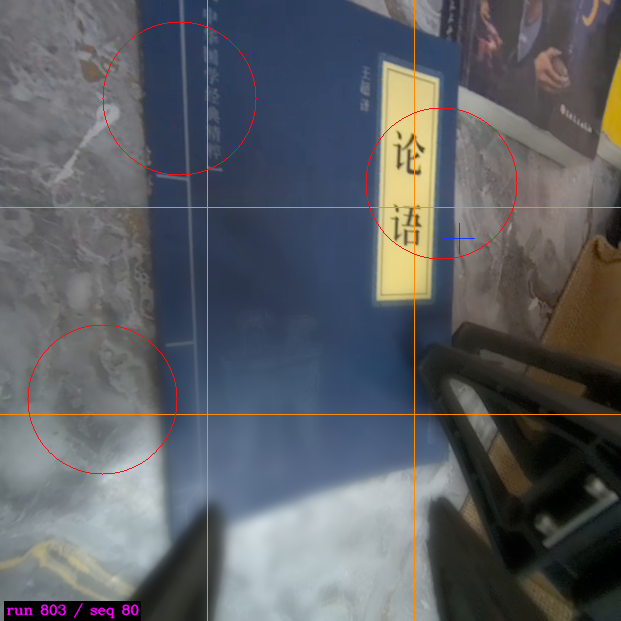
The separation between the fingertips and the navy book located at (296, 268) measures 8.2 cm.
